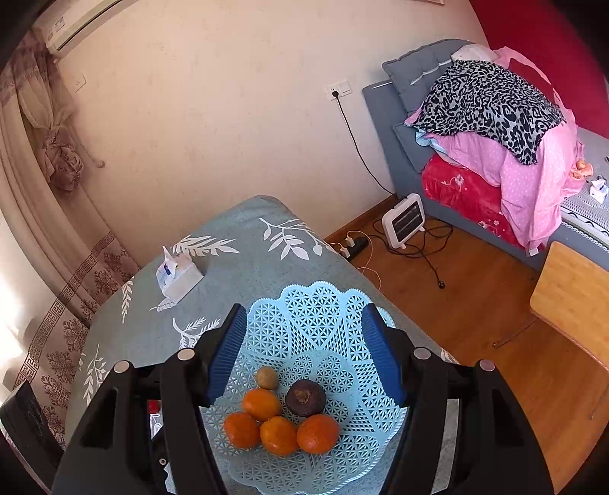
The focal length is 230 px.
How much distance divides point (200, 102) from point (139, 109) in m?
0.340

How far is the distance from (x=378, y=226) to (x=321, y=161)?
58.7 cm

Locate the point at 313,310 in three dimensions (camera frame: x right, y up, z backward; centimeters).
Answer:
(1.3, -6.9, -25.8)

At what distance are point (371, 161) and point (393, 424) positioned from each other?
61.69 inches

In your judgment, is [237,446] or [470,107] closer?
[237,446]

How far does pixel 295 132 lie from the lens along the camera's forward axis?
1206 mm

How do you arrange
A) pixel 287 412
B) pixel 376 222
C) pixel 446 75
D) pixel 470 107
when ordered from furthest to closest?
pixel 376 222 → pixel 446 75 → pixel 470 107 → pixel 287 412

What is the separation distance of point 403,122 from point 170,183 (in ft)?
4.623

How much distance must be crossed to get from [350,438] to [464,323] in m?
0.962

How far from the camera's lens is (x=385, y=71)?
3.368 ft

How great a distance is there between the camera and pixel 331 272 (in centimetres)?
33.5

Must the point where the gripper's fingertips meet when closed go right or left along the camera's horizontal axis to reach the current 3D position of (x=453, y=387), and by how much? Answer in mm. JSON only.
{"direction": "right", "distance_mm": 55}

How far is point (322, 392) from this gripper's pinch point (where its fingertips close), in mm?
118

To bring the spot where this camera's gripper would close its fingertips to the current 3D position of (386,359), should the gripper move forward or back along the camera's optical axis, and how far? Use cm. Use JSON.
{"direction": "back", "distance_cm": 4.6}

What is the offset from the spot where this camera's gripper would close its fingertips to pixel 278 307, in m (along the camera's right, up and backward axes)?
(-0.029, -0.031, -0.140)

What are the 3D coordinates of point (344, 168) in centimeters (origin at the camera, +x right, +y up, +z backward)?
(26.9, 51.5, -140.6)

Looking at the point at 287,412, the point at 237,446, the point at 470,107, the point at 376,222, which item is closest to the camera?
the point at 237,446

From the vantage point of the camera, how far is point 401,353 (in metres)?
0.079

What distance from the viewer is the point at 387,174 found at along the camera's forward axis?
1.544 m

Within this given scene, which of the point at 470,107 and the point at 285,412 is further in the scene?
the point at 470,107

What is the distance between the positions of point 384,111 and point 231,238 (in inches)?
50.09

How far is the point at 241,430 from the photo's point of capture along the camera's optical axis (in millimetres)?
164

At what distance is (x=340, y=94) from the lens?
1.187 m

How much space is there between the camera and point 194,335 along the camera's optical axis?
0.355 m

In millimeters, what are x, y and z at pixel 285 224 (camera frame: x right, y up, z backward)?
(-35, 55, -499)

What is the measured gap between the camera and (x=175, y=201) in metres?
1.118

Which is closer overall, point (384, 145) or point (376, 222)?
point (384, 145)
